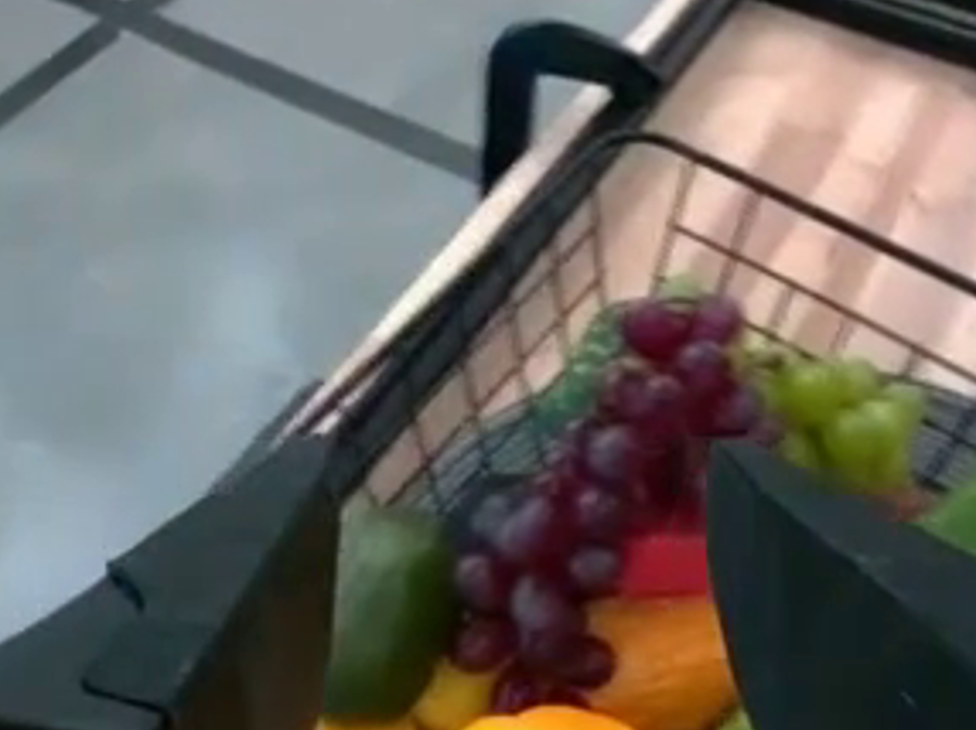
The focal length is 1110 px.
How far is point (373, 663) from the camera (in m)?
0.344
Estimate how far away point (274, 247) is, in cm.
171.7
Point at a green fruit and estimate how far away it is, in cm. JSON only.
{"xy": [383, 649], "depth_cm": 34.4}
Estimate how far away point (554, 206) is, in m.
0.559
